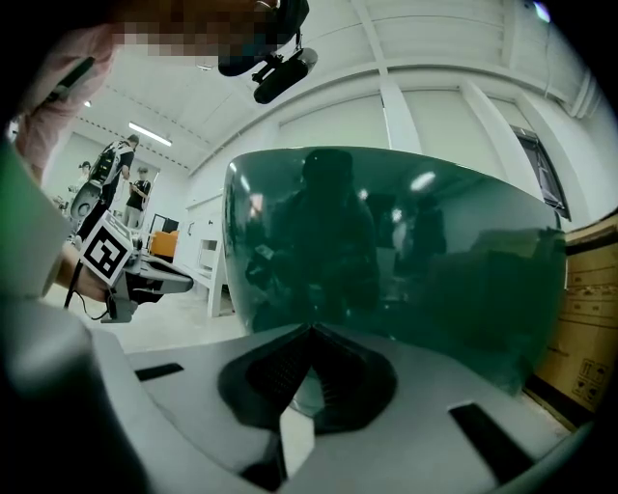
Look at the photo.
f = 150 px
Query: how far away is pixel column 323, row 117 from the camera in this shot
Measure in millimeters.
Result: 1465 mm or so.
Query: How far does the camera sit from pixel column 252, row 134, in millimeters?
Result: About 1890 mm from the camera.
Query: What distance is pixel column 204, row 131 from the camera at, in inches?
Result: The depth is 87.3 in.
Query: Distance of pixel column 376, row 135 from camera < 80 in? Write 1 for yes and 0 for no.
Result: 1
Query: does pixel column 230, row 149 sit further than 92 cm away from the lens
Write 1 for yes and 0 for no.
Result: 1
